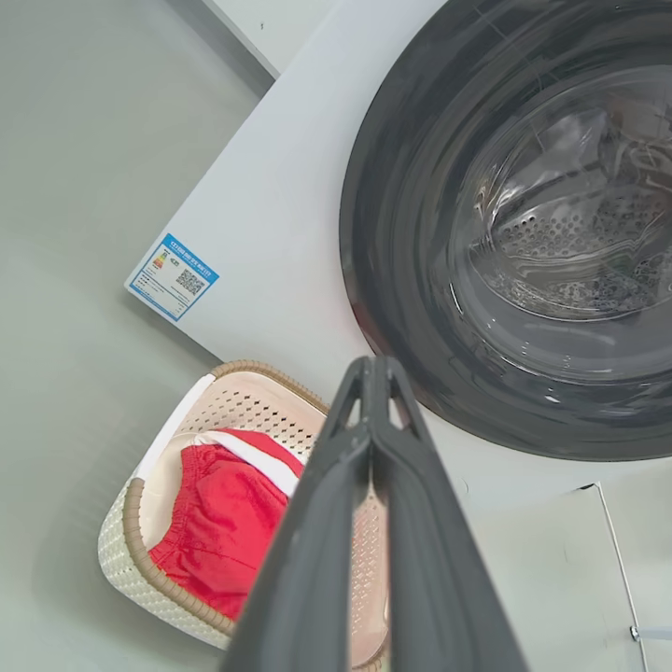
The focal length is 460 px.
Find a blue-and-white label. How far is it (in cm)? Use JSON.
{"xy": [174, 278], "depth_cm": 51.7}
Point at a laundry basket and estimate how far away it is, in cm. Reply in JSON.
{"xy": [244, 398], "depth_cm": 48.1}
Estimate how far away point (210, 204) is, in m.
0.45
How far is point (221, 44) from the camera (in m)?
1.02
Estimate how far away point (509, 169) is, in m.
0.39
